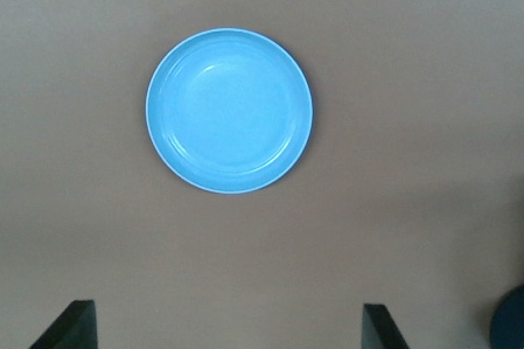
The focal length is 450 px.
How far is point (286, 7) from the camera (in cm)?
53.2
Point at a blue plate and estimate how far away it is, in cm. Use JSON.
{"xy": [228, 98], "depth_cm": 55.3}
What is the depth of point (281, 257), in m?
0.605
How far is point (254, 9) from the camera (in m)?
0.533
